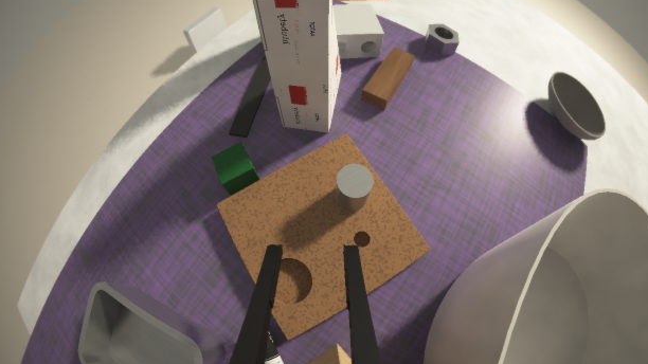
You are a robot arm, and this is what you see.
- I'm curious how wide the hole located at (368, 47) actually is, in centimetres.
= 1.7
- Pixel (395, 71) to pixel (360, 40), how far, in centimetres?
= 5.0
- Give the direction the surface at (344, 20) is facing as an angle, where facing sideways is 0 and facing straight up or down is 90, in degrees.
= 90
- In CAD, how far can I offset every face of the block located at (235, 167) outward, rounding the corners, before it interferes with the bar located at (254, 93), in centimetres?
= 2.1
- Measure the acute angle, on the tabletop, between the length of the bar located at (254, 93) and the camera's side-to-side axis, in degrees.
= 79
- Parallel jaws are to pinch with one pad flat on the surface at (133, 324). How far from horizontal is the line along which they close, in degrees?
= 90
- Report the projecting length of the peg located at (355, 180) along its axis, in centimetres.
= 3.0
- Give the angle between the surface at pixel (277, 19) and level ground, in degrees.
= 90
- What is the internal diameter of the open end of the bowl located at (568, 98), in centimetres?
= 9.6
